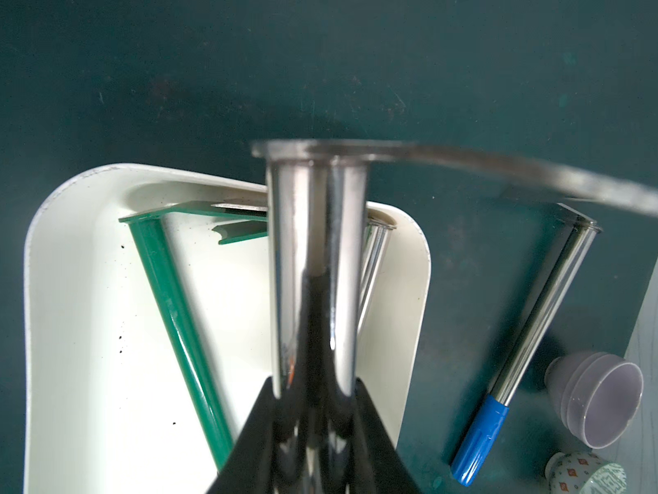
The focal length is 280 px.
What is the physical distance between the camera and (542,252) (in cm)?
36.7

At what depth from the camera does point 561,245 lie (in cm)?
37.6

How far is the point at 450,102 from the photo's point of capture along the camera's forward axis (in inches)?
11.10

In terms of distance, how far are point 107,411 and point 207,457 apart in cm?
9.6

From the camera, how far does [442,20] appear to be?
0.863ft

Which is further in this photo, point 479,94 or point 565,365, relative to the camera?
point 565,365

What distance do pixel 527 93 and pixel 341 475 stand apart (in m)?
0.385

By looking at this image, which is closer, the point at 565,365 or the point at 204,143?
the point at 204,143

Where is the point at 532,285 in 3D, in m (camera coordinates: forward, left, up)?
(0.372, -0.259, -0.046)

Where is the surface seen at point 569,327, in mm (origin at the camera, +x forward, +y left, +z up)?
(414, -336, -106)

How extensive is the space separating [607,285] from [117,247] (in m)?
0.607

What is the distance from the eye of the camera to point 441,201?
0.982 ft

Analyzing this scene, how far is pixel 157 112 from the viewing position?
0.650 ft

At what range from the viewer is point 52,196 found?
0.135 metres

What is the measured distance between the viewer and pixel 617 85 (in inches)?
14.05

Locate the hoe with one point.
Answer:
(313, 235)

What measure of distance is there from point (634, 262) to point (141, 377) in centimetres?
64.7

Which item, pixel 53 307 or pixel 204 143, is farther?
pixel 204 143
